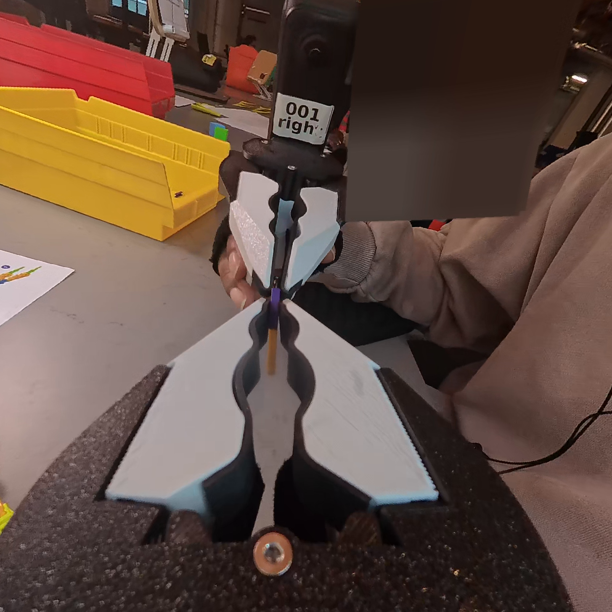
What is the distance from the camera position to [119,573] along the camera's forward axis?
1.72 inches

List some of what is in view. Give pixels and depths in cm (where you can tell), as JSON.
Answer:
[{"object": "purple plastic connector", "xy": [275, 301]}, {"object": "thin orange rod", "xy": [271, 350]}, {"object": "grey tabletop", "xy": [102, 354], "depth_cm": 26.5}]

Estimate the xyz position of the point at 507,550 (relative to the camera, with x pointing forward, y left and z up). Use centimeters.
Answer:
(5.5, -3.3, -4.1)

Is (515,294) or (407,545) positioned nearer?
(407,545)

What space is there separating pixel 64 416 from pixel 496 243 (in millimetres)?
414

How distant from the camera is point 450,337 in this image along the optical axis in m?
0.453

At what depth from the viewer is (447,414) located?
13.63 inches

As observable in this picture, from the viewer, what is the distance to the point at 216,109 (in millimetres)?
1148

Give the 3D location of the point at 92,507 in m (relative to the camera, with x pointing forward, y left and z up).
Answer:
(0.055, 0.039, -0.037)

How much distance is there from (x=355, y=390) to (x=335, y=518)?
3.1 centimetres

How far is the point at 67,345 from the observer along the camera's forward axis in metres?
0.261

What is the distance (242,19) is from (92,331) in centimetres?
644.7

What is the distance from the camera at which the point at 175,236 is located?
47.5 centimetres

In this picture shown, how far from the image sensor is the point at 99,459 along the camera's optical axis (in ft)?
0.211

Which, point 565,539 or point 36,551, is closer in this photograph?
point 36,551

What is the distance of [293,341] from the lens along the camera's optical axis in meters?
0.125

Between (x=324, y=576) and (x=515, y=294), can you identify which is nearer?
(x=324, y=576)

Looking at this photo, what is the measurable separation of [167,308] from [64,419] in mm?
151
